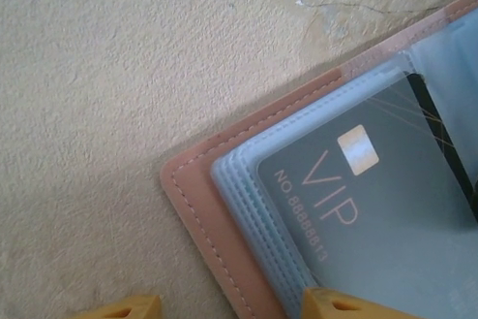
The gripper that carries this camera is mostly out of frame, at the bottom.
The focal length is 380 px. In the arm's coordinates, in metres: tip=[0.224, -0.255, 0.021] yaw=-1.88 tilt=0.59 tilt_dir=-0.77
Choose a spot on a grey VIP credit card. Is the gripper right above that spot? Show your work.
Grey VIP credit card: pixel (384, 239)
Going straight down, the gripper lands at: (224, 301)
Offset right in the picture ≈ 0.042 m
Offset up in the picture ≈ 0.016 m
Picture right, in the arm's axes = (cos(yaw), sin(yaw)) = (cos(-1.88), sin(-1.88)) = (-0.304, -0.953)
Picture up, in the arm's axes = (-sin(yaw), cos(yaw)) = (0.953, -0.304)
Move = offset right × picture right + offset up × picture up = 0.042 × (-0.304, -0.953) + 0.016 × (0.953, -0.304) = (0.002, -0.045) m
Goal = tip + move = (0.224, -0.255) + (0.002, -0.045) = (0.226, -0.300) m
Distance to move = √(0.002² + (-0.045)²) = 0.045 m
Lined up (within 0.02 m)? 0.045 ≥ 0.02, so no
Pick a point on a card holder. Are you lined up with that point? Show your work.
Card holder: pixel (210, 229)
Going straight down, the gripper lands at: (224, 301)
Offset right in the picture ≈ -0.004 m
Offset up in the picture ≈ 0.019 m
Picture right, in the arm's axes = (cos(yaw), sin(yaw)) = (cos(-1.88), sin(-1.88)) = (-0.304, -0.953)
Picture up, in the arm's axes = (-sin(yaw), cos(yaw)) = (0.953, -0.304)
Move = offset right × picture right + offset up × picture up = -0.004 × (-0.304, -0.953) + 0.019 × (0.953, -0.304) = (0.019, -0.002) m
Goal = tip + move = (0.224, -0.255) + (0.019, -0.002) = (0.243, -0.257) m
Distance to move = √(0.019² + (-0.002)²) = 0.019 m
Lined up (within 0.02 m)? 0.019 < 0.02, so yes
